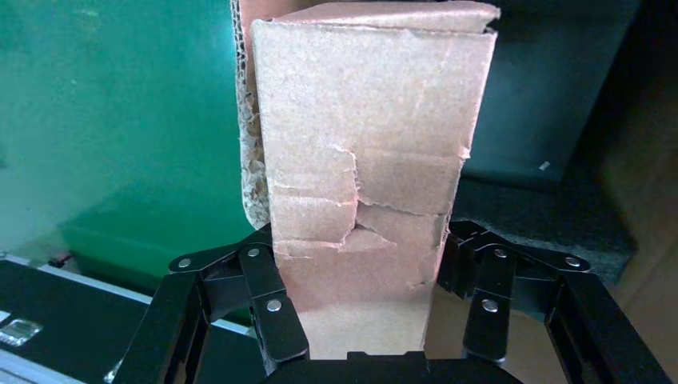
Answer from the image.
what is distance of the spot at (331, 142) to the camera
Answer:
10.2 cm
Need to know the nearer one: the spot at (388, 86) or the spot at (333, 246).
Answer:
the spot at (388, 86)
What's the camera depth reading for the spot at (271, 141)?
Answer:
10.3 cm
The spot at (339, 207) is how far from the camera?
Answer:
11.1 cm
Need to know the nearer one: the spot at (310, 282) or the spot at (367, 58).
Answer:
the spot at (367, 58)
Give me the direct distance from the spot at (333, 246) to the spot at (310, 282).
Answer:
1.8 cm
